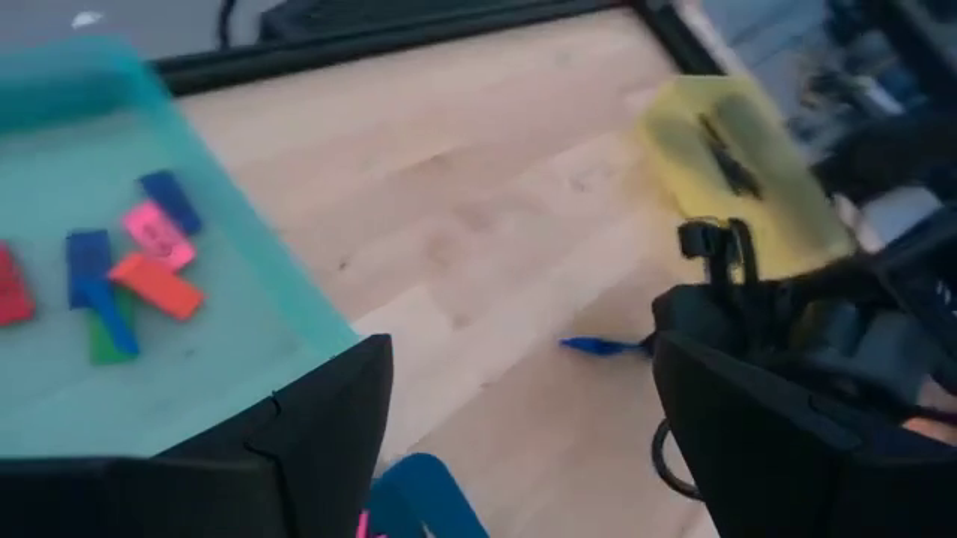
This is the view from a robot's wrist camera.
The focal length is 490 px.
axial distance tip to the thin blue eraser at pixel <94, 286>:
15.2 centimeters
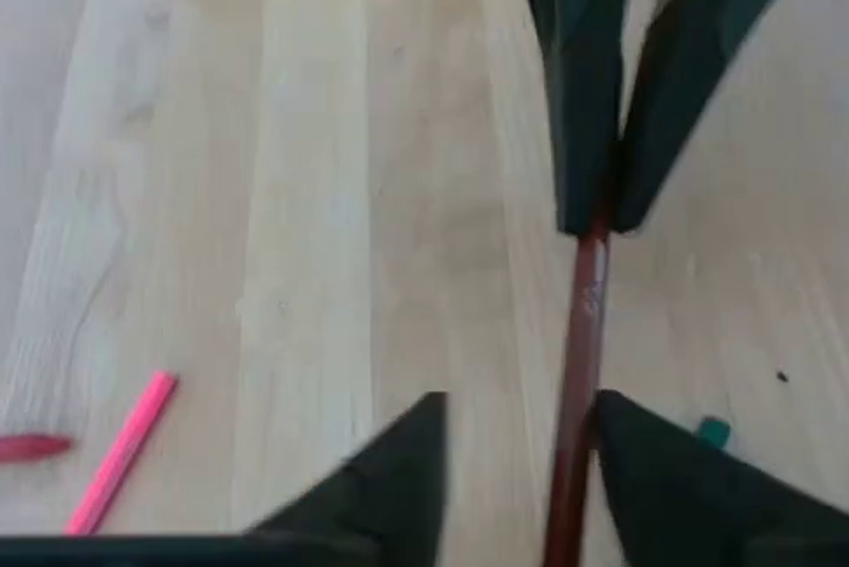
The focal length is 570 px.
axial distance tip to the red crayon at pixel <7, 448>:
6.5 centimeters
